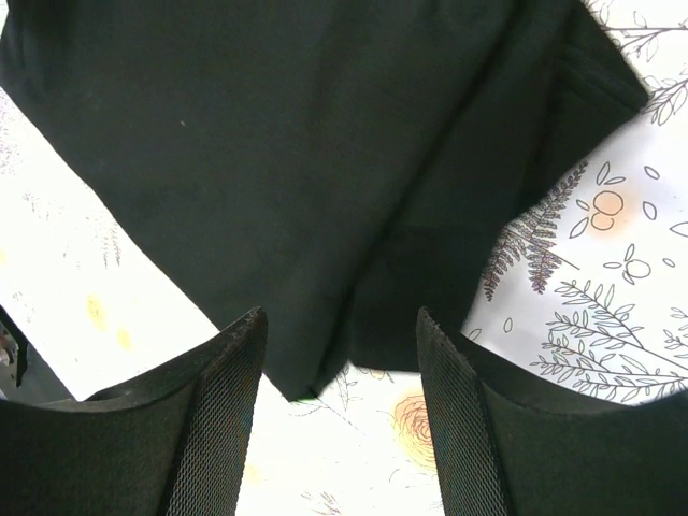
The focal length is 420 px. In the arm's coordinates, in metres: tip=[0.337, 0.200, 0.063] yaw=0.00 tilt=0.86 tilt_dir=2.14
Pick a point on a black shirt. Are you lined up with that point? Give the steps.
Black shirt: at (301, 161)
Spot straight below the gripper: (395, 291)
Gap right in the picture ~ -0.047 m
Gap up in the picture ~ 0.056 m
Picture right, in the arm's axes = (cos(yaw), sin(yaw)) = (cos(0.00), sin(0.00)) = (1.000, 0.000)
Picture up, in the arm's axes = (-sin(yaw), cos(yaw)) = (0.000, 1.000)
Move = gap right * picture right + gap up * picture up = -0.047 * (1.000, 0.000) + 0.056 * (0.000, 1.000) = (-0.047, 0.056) m
Target = tip + move = (0.337, 0.200) + (-0.047, 0.056) = (0.290, 0.256) m
Distance to move = sqrt((-0.047)**2 + 0.056**2) = 0.073 m
Lined up (within 0.02 m)? 0.073 >= 0.02, so no
